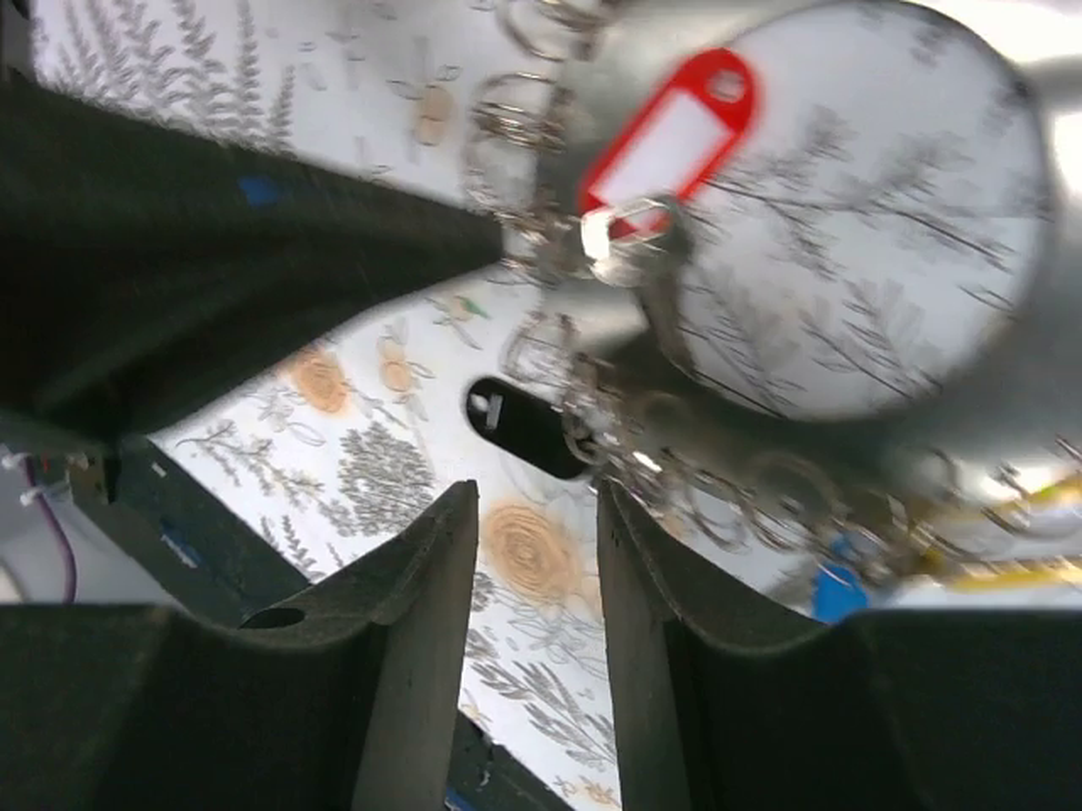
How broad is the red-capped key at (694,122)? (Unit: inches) 0.9
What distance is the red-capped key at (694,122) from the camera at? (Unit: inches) 5.8
